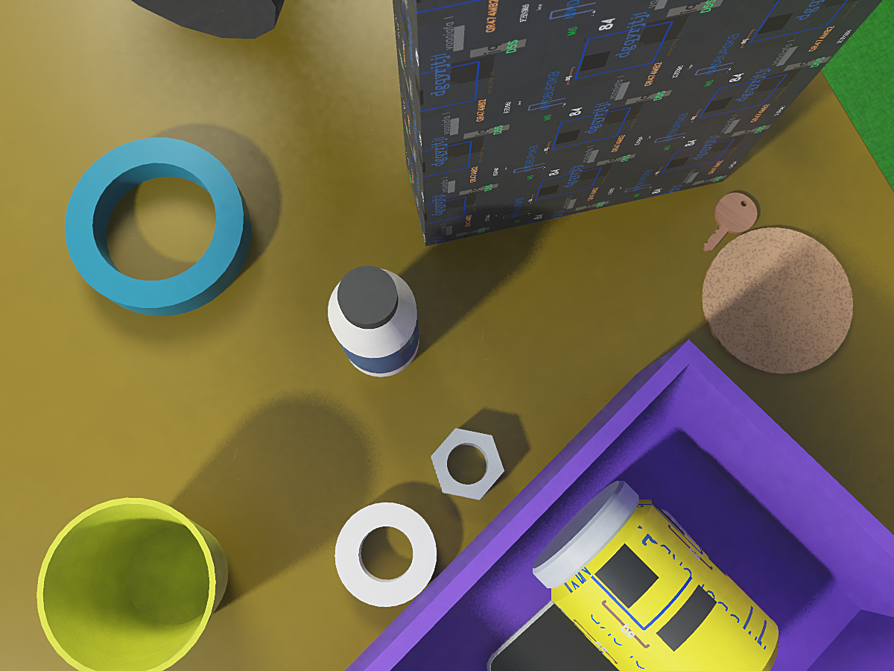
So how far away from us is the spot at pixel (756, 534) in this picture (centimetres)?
55.3

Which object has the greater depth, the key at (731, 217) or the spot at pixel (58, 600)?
key at (731, 217)

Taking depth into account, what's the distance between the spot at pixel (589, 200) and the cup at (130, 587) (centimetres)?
36.4

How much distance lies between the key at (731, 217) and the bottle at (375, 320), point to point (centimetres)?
26.8

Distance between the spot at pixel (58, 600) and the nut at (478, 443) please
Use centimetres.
24.2

